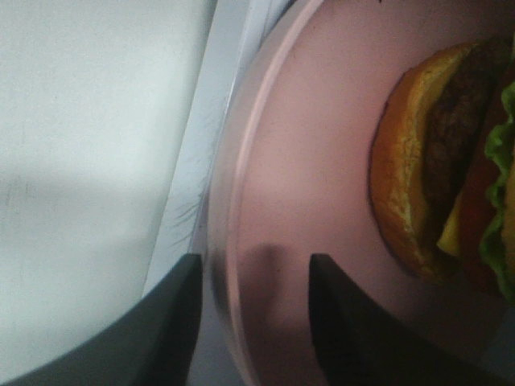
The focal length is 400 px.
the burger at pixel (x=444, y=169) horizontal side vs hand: right
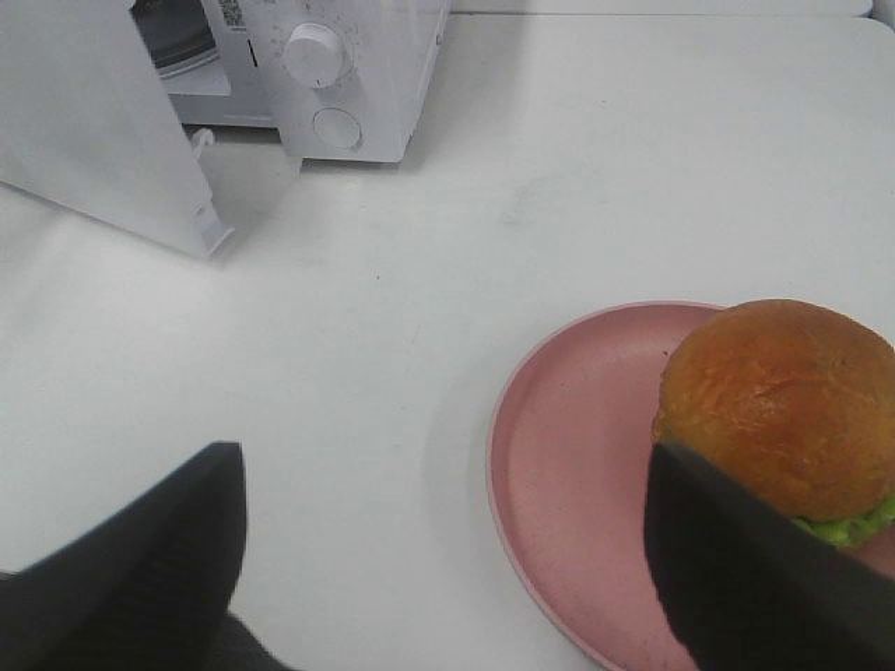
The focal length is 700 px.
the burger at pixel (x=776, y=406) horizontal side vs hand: right
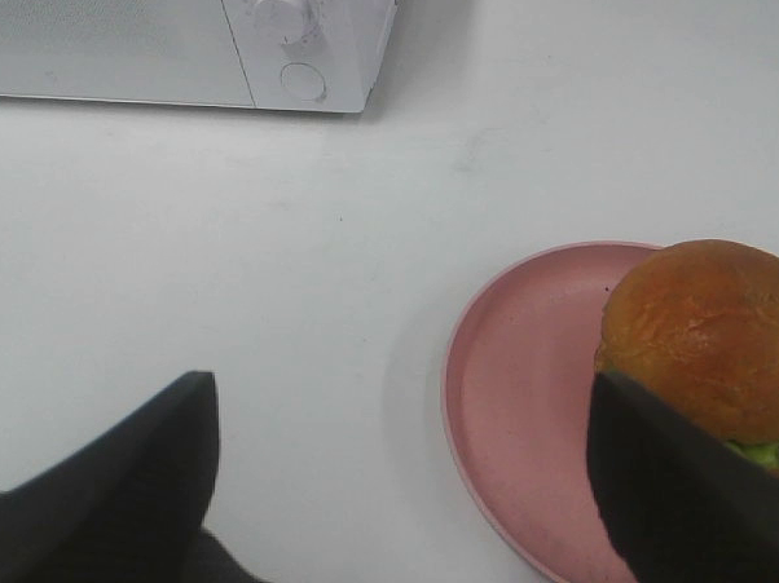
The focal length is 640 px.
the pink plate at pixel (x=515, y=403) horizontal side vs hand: right
